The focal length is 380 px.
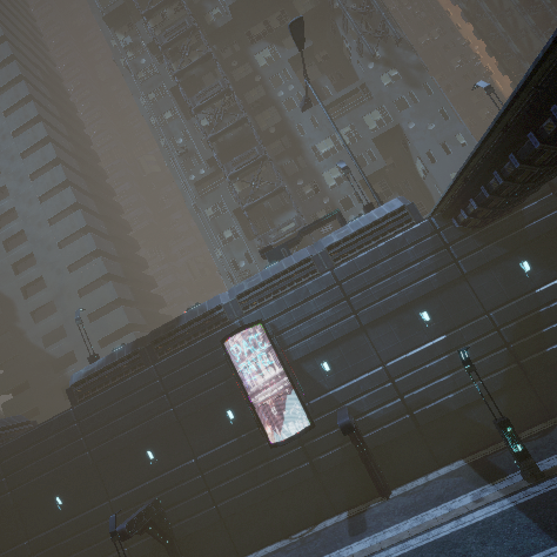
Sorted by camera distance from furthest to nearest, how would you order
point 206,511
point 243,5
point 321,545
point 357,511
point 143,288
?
point 143,288
point 243,5
point 206,511
point 357,511
point 321,545

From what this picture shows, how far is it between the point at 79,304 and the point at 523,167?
39.7 m

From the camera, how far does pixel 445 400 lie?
63.5 ft

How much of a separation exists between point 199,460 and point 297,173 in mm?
27901

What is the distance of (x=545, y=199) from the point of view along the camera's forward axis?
2055 centimetres

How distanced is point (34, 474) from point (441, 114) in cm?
4361

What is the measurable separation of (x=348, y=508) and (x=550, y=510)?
10168mm

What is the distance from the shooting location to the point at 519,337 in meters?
19.5

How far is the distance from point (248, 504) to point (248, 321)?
10.2 m

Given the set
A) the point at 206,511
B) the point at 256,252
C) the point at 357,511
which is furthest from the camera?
the point at 256,252

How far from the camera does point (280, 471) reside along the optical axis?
19.9m

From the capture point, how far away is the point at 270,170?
37.3 metres

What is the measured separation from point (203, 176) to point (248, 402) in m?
26.3

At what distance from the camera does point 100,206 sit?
47.0 m

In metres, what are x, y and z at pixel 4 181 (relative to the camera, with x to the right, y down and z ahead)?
(-31.42, -10.85, 43.39)

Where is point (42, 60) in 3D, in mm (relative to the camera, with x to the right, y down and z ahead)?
(-33427, -30466, 55481)

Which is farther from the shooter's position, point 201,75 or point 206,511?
point 201,75

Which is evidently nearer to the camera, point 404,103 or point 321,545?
point 321,545

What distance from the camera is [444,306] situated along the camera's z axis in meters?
20.5

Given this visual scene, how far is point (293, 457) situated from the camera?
19.9 m

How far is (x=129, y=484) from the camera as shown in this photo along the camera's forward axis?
69.3 feet

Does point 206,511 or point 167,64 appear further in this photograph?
point 167,64

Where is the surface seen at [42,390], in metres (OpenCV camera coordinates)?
(-24.92, 11.97, 38.11)
